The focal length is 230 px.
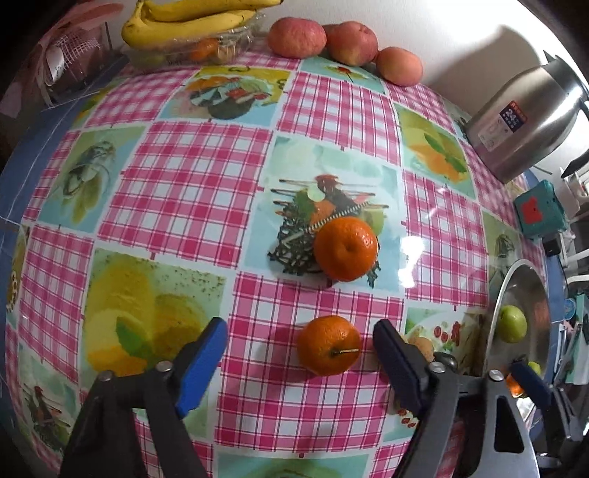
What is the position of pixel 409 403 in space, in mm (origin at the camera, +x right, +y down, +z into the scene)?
(44, 57, 67)

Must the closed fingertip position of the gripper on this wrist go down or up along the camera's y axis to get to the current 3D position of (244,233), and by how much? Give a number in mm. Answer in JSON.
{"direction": "up", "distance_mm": 52}

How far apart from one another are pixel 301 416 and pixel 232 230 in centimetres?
13.4

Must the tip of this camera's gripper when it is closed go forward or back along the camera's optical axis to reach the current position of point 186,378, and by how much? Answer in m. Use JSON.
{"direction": "back", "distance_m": 0.065}

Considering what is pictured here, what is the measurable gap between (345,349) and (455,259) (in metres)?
0.146

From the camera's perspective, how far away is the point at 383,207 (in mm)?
172

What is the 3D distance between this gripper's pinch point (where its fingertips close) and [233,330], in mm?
41

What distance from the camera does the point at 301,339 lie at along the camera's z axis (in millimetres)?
119

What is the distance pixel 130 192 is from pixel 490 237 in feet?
1.208

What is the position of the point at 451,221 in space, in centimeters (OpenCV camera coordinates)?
(15.3, -3.7, 18.5)

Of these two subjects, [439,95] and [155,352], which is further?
[439,95]

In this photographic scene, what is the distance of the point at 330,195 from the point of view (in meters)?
0.166

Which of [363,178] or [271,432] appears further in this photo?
[363,178]

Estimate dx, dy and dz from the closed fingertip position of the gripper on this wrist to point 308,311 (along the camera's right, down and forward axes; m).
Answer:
(0.007, -0.001, 0.012)

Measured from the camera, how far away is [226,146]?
161mm

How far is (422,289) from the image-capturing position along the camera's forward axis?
16.1 cm

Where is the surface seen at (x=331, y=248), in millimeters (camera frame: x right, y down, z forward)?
(19, -6, 126)

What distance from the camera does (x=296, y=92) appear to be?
0.622 feet

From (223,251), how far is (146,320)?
7.2cm

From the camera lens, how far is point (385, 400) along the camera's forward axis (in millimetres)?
135

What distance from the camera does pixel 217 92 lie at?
174 mm

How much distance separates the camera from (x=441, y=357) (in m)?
0.130

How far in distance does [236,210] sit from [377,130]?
0.532ft

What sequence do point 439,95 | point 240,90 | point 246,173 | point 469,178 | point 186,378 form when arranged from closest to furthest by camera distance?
point 186,378
point 246,173
point 240,90
point 469,178
point 439,95

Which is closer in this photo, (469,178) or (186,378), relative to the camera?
(186,378)

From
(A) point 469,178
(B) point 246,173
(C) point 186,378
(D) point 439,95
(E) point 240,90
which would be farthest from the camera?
(D) point 439,95

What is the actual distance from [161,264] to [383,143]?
0.717ft
